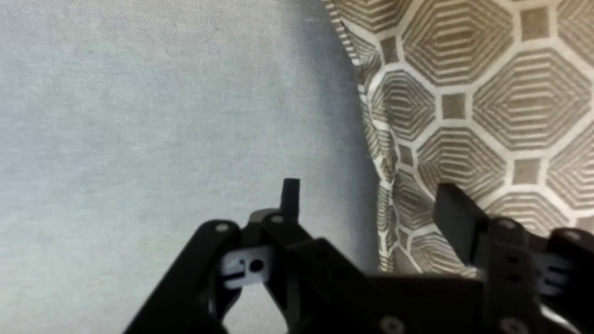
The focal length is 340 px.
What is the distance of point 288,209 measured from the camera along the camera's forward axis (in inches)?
5.15

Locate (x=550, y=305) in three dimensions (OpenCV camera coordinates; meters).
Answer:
(0.085, 0.047, 0.115)

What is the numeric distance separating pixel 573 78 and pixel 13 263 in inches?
14.96

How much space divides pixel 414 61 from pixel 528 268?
4.26 inches

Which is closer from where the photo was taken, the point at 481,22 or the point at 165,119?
the point at 481,22

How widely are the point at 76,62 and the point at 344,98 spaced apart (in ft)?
0.617

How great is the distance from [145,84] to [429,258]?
0.223m

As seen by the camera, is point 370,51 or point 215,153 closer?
point 370,51

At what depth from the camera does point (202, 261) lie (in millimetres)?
97

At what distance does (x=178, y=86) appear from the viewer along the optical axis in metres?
0.243

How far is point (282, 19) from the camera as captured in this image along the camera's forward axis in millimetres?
240

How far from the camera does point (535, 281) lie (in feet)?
0.285

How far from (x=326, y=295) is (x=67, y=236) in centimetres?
26.4

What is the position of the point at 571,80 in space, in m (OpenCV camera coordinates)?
(0.116, -0.038, 0.145)

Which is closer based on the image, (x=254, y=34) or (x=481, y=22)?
(x=481, y=22)

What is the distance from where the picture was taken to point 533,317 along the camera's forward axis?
0.071 metres

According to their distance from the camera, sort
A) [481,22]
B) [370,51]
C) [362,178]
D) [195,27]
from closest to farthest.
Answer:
[481,22] → [370,51] → [195,27] → [362,178]

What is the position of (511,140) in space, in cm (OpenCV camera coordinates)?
(9.8, -1.3, 15.8)

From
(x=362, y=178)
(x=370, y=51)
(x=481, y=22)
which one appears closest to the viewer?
(x=481, y=22)

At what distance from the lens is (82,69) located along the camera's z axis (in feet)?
0.753

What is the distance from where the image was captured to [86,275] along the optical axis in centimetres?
27.9

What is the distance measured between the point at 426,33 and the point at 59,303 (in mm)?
338

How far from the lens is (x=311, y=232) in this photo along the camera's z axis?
300 mm
